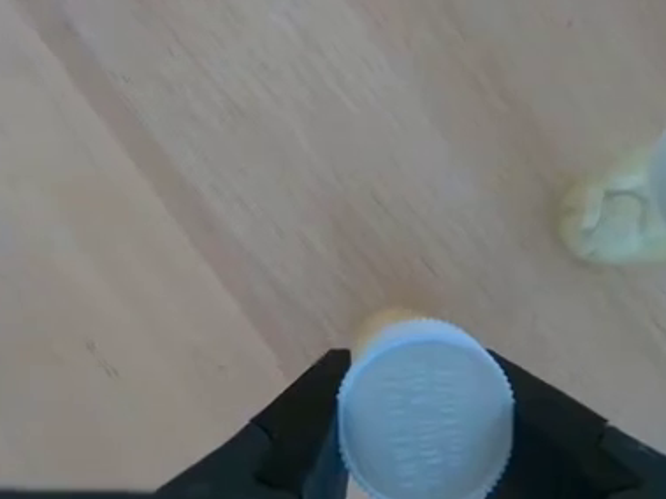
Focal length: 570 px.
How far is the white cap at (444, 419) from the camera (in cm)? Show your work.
True span ≈ 2.5 cm
Edge pixels: (338, 419), (512, 419)
Span in pixels = 512 - 338 = 174 px
Distance = focal length · true span / span in pixels = 570 · 2.5 / 174 = 8.2 cm
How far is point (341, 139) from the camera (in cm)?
14.0
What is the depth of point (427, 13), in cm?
13.9
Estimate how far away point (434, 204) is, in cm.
13.9
